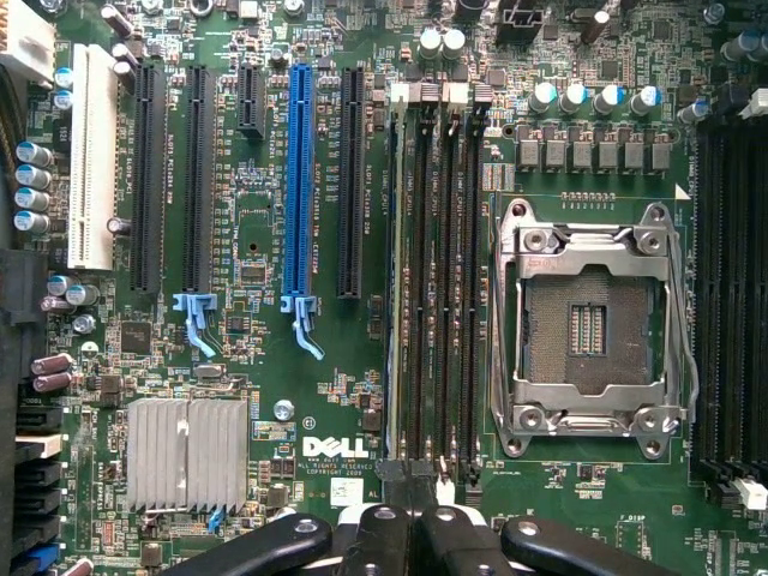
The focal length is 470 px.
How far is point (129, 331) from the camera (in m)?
0.191
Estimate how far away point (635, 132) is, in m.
0.191
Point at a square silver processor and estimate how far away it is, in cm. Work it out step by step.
Pixel: (595, 351)
Endpoints: (587, 436), (590, 226)
Span in the image = sqrt((590 - 587)**2 + (436 - 226)**2) = 210 px
Real span ~ 8.3 cm
Distance = focal length * real span / span in the image = 470 * 8.3 / 210 = 18.6 cm
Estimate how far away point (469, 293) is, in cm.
18.9
